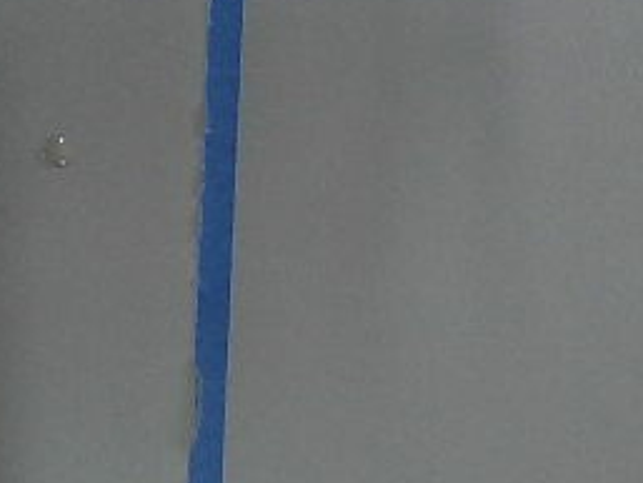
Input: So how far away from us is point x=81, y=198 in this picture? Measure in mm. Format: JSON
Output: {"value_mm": 325}
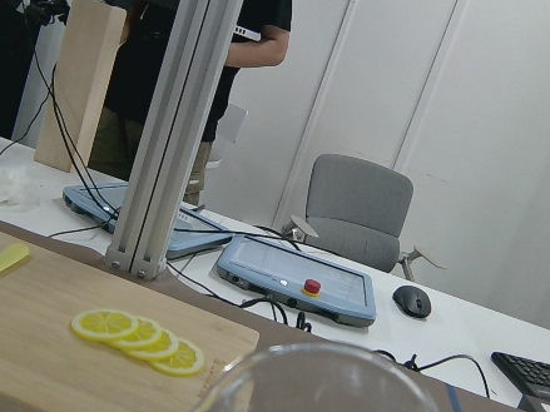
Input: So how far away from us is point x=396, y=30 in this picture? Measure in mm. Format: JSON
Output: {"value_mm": 2427}
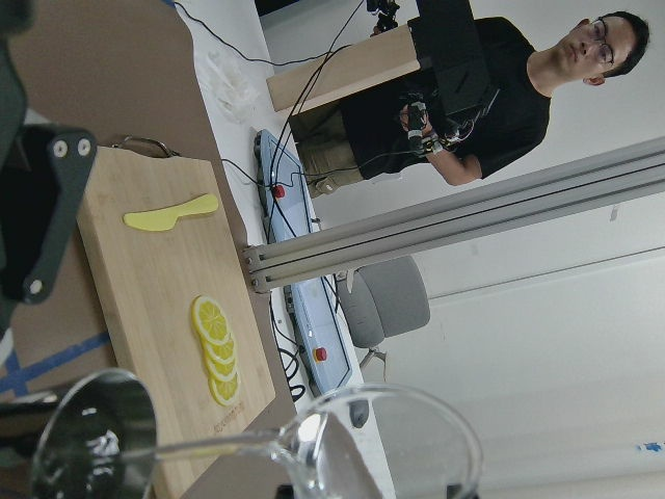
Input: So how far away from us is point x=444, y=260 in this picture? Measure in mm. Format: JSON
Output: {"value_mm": 2534}
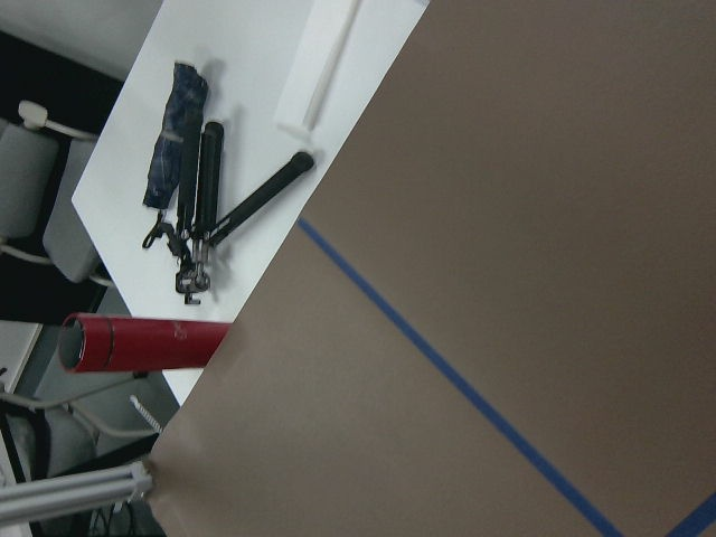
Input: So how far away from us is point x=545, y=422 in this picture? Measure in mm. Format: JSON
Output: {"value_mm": 363}
